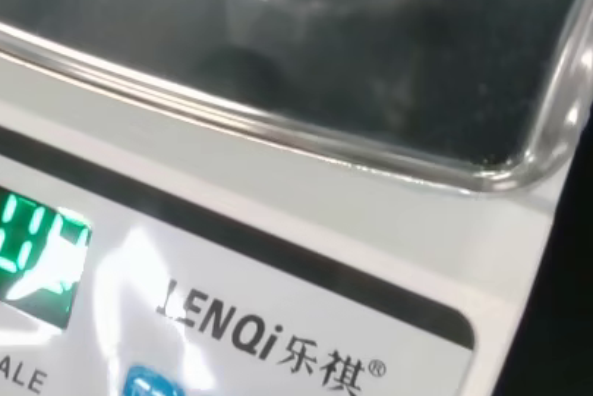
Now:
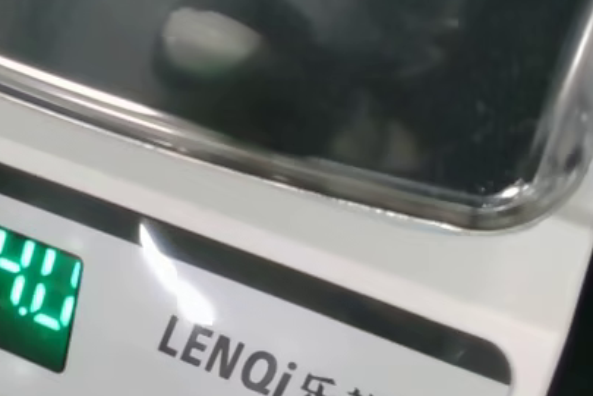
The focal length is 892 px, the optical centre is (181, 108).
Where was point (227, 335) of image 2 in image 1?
[221, 299]
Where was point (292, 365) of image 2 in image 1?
[278, 328]
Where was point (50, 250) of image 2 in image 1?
[58, 217]
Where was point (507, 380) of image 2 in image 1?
[470, 346]
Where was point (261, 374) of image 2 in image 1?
[250, 336]
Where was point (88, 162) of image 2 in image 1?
[102, 136]
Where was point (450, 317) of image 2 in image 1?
[423, 287]
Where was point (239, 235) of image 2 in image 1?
[237, 208]
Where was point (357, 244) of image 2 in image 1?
[345, 219]
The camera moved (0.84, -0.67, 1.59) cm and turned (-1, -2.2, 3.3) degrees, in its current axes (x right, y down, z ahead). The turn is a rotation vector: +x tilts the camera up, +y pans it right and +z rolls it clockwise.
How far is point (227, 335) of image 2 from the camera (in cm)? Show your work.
In image 1: (221, 299)
Lens distortion: small
Corrected for the turn = (221, 299) rotated by (1, 2.2, -3.3) degrees = (266, 280)
Disparity in y = 280 - 335 = -55 px
Pixels from centre = 280 - 108 = 172 px
Depth = (focal length · move down - pixels from centre · move ahead) / disparity = (892 · (-0.67) - 172 · 1.59) / (-55) = (-597.64 - 273.48) / (-55) = -871.12 / (-55) = 15.8 cm
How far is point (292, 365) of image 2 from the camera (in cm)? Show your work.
In image 1: (278, 328)
Lens distortion: small
Corrected for the turn = (278, 328) rotated by (1, 2.2, -3.3) degrees = (324, 306)
Disparity in y = 306 - 365 = -59 px
Pixels from centre = 306 - 108 = 198 px
Depth = (focal length · move down - pixels from centre · move ahead) / disparity = (892 · (-0.67) - 198 · 1.59) / (-59) = (-597.64 - 314.82) / (-59) = -912.46 / (-59) = 15.5 cm
